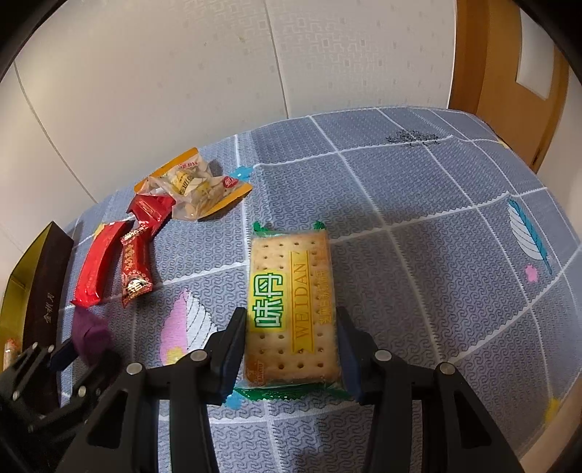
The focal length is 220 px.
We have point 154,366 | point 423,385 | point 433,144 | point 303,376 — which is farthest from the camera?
point 433,144

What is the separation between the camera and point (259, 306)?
115mm

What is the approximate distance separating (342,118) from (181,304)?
11.23 inches

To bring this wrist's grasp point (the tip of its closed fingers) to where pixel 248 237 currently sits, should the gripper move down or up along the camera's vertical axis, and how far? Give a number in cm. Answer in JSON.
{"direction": "up", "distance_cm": 4.9}

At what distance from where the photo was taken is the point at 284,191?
190 millimetres

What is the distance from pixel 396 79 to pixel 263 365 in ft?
1.448

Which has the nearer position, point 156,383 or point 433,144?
point 156,383

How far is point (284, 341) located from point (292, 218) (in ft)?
0.324

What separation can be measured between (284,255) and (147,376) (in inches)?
3.77

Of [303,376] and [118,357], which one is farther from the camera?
[118,357]

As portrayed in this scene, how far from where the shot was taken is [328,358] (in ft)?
0.323

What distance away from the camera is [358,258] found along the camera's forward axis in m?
0.146

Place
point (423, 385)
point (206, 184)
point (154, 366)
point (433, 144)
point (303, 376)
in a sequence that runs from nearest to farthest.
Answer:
point (423, 385), point (303, 376), point (154, 366), point (206, 184), point (433, 144)

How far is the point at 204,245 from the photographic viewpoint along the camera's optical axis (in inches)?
6.77

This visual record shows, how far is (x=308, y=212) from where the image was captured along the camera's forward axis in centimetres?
17.3

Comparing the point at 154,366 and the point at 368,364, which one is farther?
the point at 154,366

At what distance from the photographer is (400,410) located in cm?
4.8

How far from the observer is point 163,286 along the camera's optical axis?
0.516ft

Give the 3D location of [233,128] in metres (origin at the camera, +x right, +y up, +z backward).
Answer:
(-0.086, 0.195, -0.300)

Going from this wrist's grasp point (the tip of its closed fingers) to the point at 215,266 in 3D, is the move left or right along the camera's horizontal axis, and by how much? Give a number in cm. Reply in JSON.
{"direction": "left", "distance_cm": 5.6}

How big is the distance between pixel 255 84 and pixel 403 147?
21.9cm

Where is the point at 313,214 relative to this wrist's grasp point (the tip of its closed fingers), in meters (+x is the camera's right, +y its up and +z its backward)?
(0.018, 0.068, -0.042)

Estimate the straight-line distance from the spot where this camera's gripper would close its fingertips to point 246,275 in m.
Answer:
0.043

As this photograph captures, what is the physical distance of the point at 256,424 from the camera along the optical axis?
0.324 ft

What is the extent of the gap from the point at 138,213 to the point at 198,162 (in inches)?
3.22

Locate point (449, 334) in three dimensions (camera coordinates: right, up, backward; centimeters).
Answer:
(10.0, -5.0, -10.7)

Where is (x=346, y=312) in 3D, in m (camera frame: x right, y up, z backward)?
(0.029, -0.030, -0.108)
